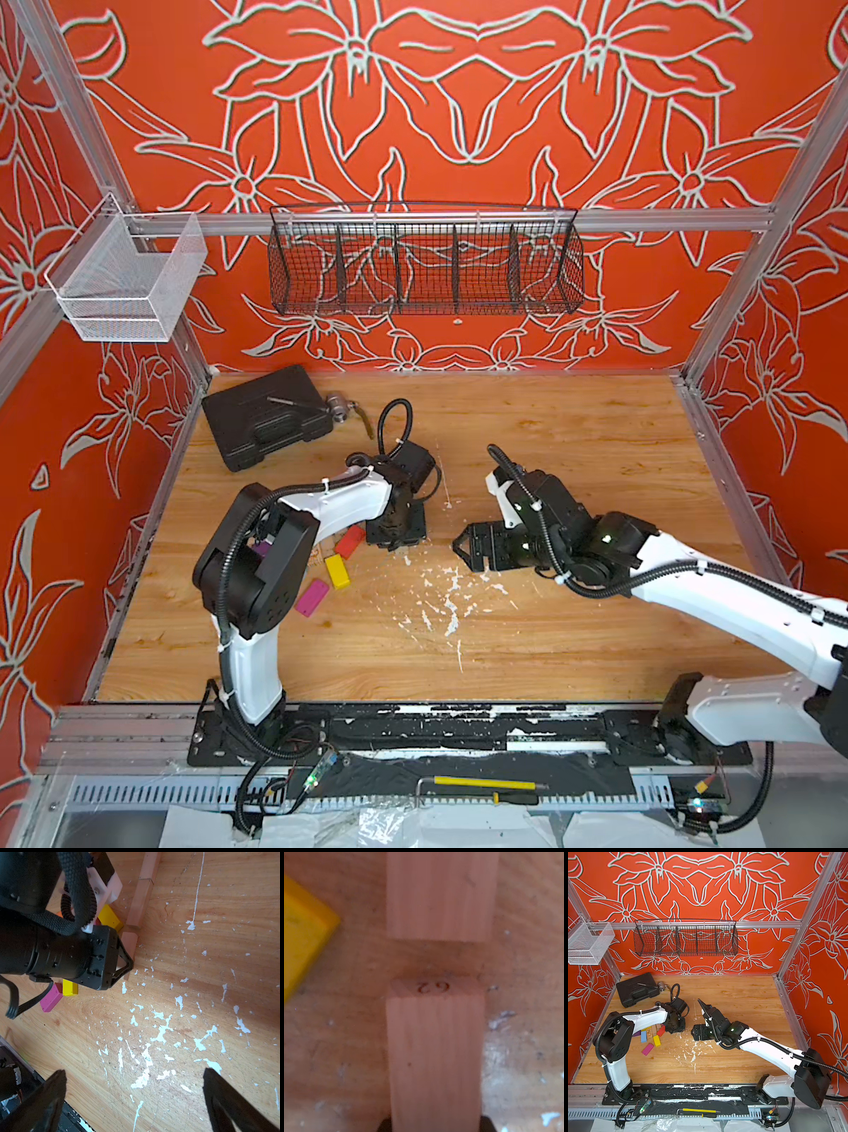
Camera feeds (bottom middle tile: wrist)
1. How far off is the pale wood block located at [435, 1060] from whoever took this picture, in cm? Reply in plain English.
The pale wood block located at [435, 1060] appears at a camera distance of 7.4 centimetres.
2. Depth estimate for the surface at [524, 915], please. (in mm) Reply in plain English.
The surface at [524, 915] sits 77 millimetres from the camera.
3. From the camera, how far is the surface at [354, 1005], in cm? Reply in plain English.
The depth of the surface at [354, 1005] is 8.4 centimetres.
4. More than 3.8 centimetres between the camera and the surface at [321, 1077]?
Yes
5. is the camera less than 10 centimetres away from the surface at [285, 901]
Yes
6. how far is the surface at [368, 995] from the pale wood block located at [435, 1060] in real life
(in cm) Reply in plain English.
The direct distance between the pale wood block located at [435, 1060] and the surface at [368, 995] works out to 2.6 centimetres.
